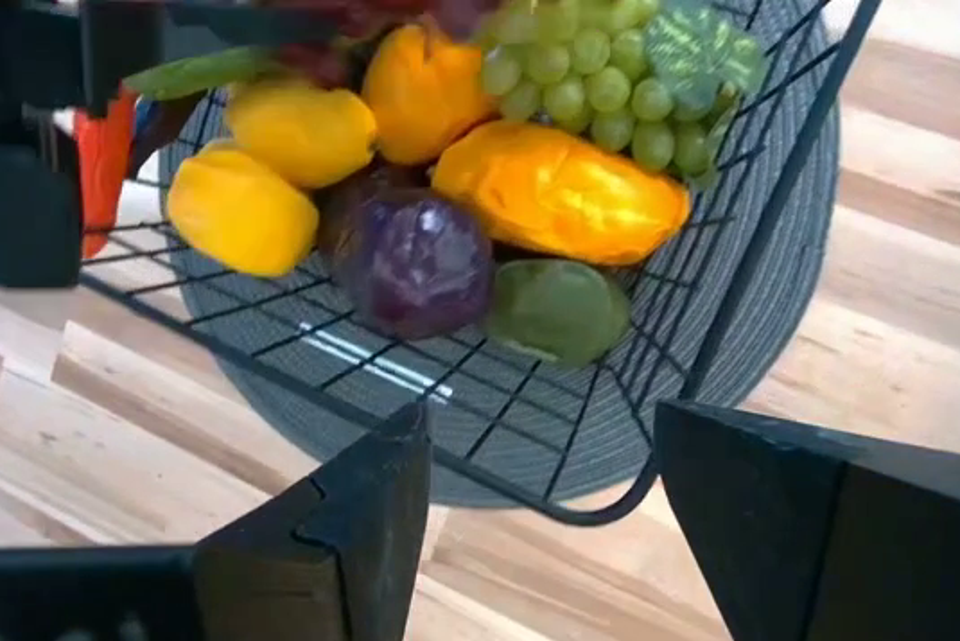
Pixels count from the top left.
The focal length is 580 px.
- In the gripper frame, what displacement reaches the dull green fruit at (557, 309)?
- 1.8 cm right, 3.0 cm down, 15.1 cm forward
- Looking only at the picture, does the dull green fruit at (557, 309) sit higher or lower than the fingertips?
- higher
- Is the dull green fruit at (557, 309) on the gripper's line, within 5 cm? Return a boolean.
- true
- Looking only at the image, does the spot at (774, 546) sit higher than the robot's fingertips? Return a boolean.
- false
